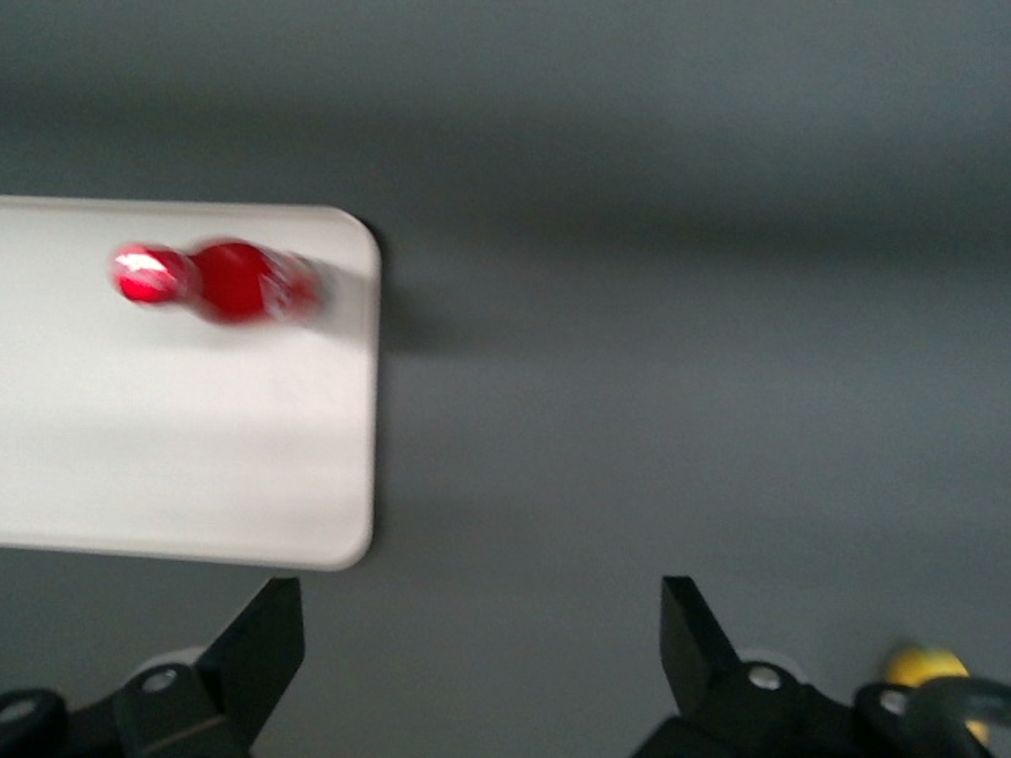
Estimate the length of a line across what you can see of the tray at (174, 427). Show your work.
True size ≈ 27.6 cm
Edges: (180, 559), (193, 203)
Size in pixels = √((193 − 180)² + (559 − 203)²) = 356 px
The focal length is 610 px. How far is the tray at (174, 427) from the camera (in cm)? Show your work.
Distance = focal length × true size / size in pixels = 610 × 27.6 / 356 = 47.3 cm
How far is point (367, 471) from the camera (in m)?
0.467
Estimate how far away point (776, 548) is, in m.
0.466
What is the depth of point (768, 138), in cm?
44.4
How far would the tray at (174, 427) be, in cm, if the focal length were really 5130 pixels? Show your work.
Distance = focal length × true size / size in pixels = 5130 × 27.6 / 356 = 397.7 cm
